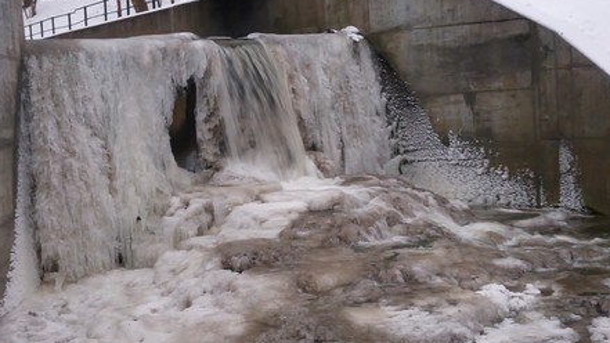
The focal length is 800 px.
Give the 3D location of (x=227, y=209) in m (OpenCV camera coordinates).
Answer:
(-0.87, 0.43, 8.99)

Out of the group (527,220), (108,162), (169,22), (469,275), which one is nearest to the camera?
(469,275)

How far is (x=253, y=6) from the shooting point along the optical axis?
16.2 meters

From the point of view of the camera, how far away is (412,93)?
13.1m

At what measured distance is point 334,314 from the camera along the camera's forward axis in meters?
6.61

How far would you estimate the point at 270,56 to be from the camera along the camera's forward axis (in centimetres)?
1168

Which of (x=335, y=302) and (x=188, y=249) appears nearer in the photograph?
(x=335, y=302)

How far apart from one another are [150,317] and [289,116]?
17.3 feet

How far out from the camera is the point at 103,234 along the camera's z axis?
8.69 metres

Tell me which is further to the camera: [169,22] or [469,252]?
[169,22]

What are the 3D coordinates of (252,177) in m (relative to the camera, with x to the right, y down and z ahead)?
(-0.68, 0.08, 10.41)

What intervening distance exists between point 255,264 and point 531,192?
5.72 meters

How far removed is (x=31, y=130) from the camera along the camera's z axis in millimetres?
8480

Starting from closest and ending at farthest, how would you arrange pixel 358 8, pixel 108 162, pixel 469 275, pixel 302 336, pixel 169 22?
pixel 302 336
pixel 469 275
pixel 108 162
pixel 358 8
pixel 169 22

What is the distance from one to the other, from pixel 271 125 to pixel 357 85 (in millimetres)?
2490

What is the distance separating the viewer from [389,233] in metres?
8.93

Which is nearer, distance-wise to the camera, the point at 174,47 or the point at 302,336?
the point at 302,336

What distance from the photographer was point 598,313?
6.62 m

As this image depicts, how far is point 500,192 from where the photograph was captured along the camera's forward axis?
12109 mm

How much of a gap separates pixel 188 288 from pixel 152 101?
344cm

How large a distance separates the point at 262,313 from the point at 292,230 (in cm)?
179

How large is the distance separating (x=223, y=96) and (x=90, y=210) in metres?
2.83

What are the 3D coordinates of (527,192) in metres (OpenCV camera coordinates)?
(3.33, 0.32, 11.82)
